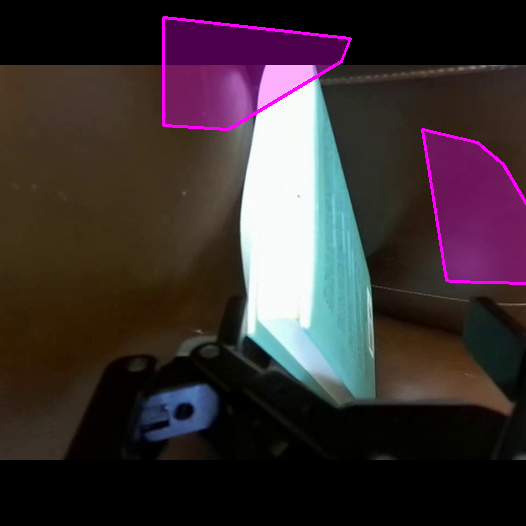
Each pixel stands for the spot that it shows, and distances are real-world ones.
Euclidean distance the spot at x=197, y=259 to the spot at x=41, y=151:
0.068 m
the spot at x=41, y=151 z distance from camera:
0.108 m
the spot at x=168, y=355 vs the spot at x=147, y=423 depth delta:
0.053 m
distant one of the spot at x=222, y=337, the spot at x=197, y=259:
the spot at x=197, y=259
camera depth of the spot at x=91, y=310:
0.124 m
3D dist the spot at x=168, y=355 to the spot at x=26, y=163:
0.082 m
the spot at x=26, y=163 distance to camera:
0.105 m
